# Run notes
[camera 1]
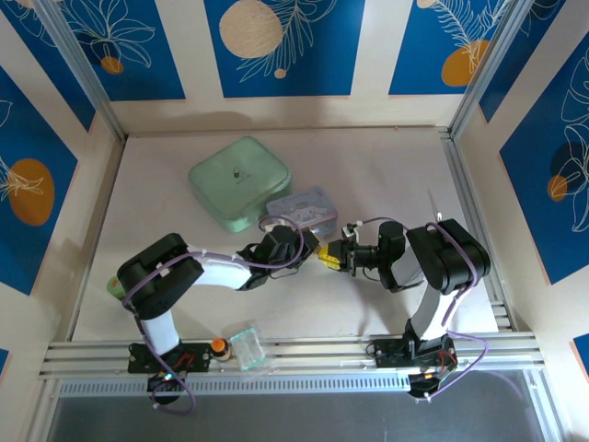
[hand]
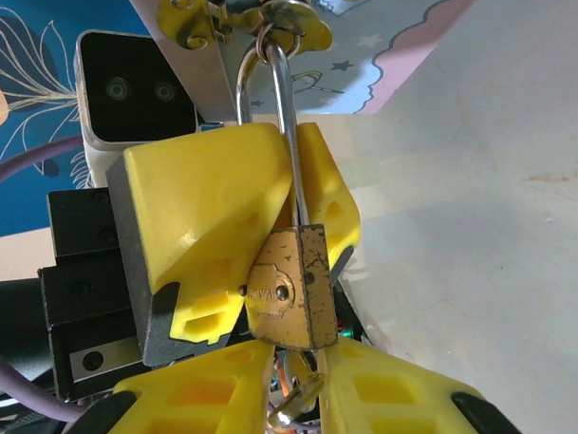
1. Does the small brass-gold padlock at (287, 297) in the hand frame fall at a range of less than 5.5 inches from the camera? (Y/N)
Y.
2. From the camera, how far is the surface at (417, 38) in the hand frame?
The surface at (417, 38) in the hand frame appears at a camera distance of 3.8 inches.
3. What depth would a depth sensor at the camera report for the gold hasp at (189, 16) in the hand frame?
The gold hasp at (189, 16) in the hand frame sits 3.1 inches from the camera.
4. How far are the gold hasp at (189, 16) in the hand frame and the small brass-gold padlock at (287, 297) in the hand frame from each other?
The real-world distance between the gold hasp at (189, 16) in the hand frame and the small brass-gold padlock at (287, 297) in the hand frame is approximately 2.5 inches.
